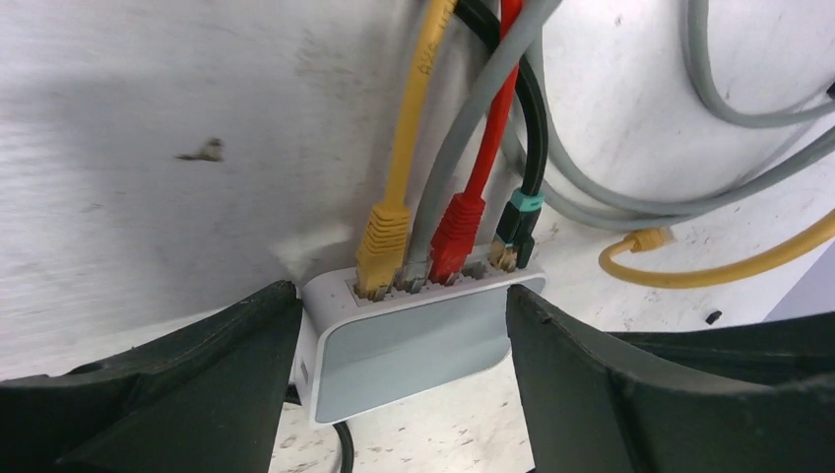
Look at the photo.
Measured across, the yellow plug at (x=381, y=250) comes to 1.4 cm.
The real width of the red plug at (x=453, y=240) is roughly 1.5 cm.
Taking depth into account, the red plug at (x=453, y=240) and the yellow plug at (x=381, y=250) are 2.8 cm apart.
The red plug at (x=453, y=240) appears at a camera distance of 15.0 cm.
